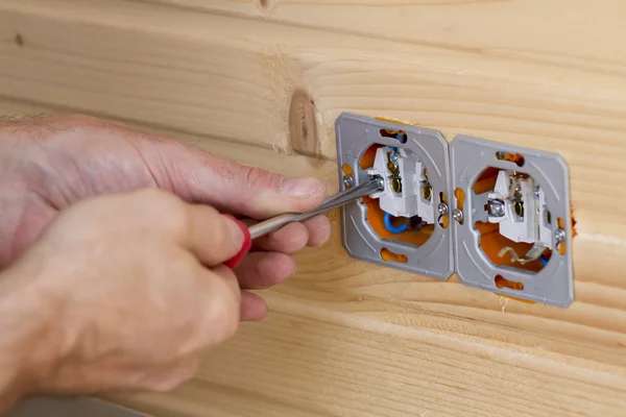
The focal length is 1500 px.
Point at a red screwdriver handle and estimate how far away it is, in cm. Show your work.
Location: (243, 247)
Endpoints: (234, 268), (244, 223)
Span in pixels = √((244 − 234)² + (268 − 223)²) = 46 px
Physical span ≈ 2.3 cm
Depth = focal length × physical span ÷ span in pixels = 1500 × 2.3 ÷ 46 = 75.0 cm
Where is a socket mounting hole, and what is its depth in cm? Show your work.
Location: (495, 232)
Endpoints: (483, 170), (524, 270)
Span in pixels = √((524 − 483)² + (270 − 170)²) = 108 px
Physical span ≈ 5.9 cm
Depth = focal length × physical span ÷ span in pixels = 1500 × 5.9 ÷ 108 = 81.9 cm
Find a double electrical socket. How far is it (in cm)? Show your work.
Location: (462, 212)
Endpoints: (337, 155), (571, 258)
Span in pixels = √((571 − 337)² + (258 − 155)²) = 256 px
Physical span ≈ 13.8 cm
Depth = focal length × physical span ÷ span in pixels = 1500 × 13.8 ÷ 256 = 80.9 cm
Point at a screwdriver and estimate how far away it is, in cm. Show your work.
Location: (304, 216)
Endpoints: (224, 264), (381, 180)
Span in pixels = √((381 − 224)² + (264 − 180)²) = 178 px
Physical span ≈ 9.6 cm
Depth = focal length × physical span ÷ span in pixels = 1500 × 9.6 ÷ 178 = 80.9 cm
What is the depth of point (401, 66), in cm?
79.6
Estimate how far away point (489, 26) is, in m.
0.760
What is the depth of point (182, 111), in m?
0.905
